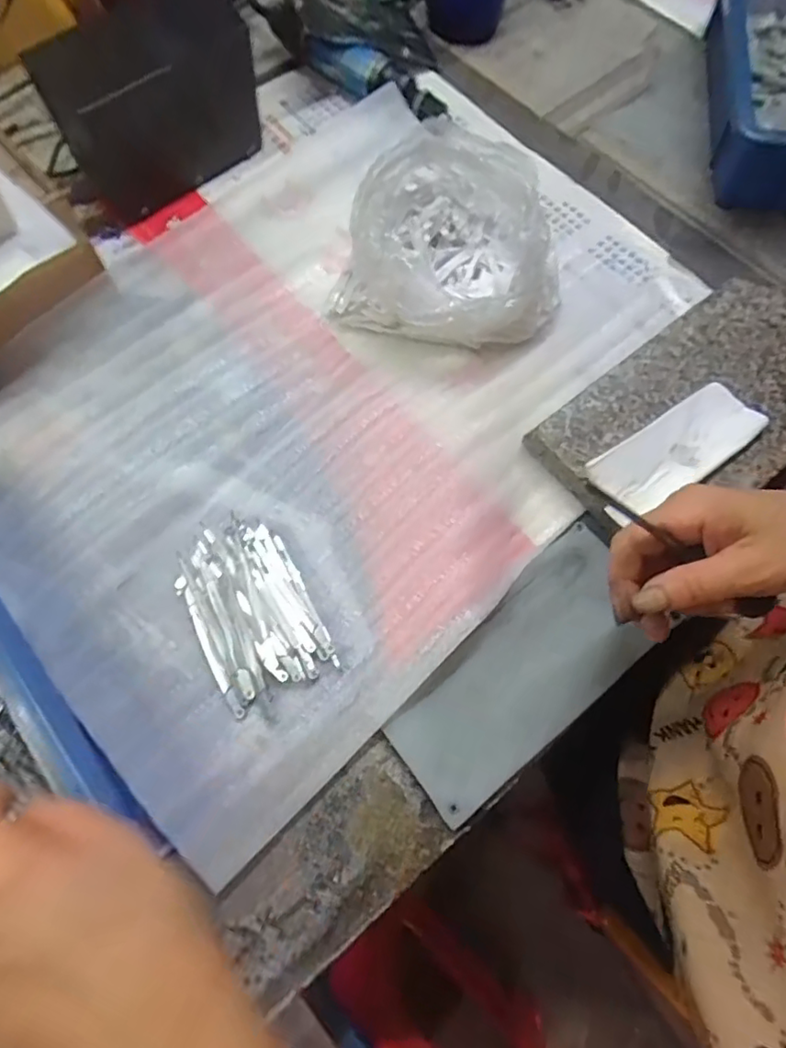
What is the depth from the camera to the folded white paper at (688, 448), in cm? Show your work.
Opposite edges: (606, 493), (743, 403)
Actual size parallel to the image plane ≈ 11.3 cm
Size in the image = √((743 − 606)² + (493 − 403)²) = 164 px
Focal length ≈ 580 px
Distance = focal length × actual size ÷ size in the image = 580 × 11.3 ÷ 164 = 40.0 cm
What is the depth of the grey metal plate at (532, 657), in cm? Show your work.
Opposite edges: (393, 748), (608, 549)
Actual size parallel to the image plane ≈ 19.0 cm
Size in the image = √((608 − 393)² + (748 − 549)²) = 293 px
Distance = focal length × actual size ÷ size in the image = 580 × 19.0 ÷ 293 = 37.6 cm
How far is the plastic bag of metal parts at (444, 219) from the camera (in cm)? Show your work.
Opposite edges: (444, 116), (444, 345)
Actual size parallel to the image plane ≈ 17.7 cm
Size in the image = 345 − 116 = 229 px
Distance = focal length × actual size ÷ size in the image = 580 × 17.7 ÷ 229 = 44.8 cm
